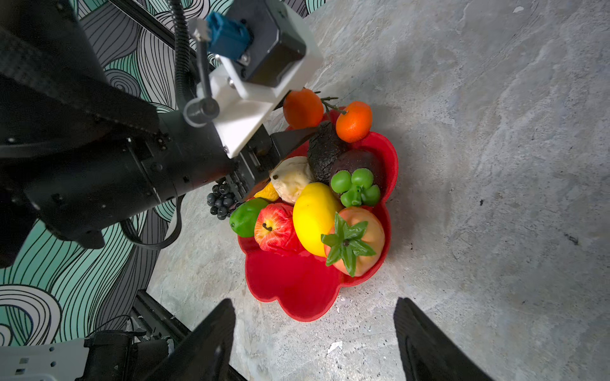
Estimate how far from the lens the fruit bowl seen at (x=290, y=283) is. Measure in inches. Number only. 10.9
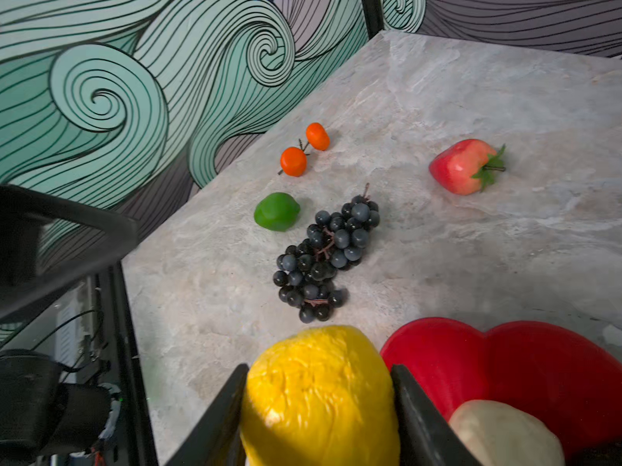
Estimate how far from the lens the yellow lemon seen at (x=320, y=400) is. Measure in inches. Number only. 2.7
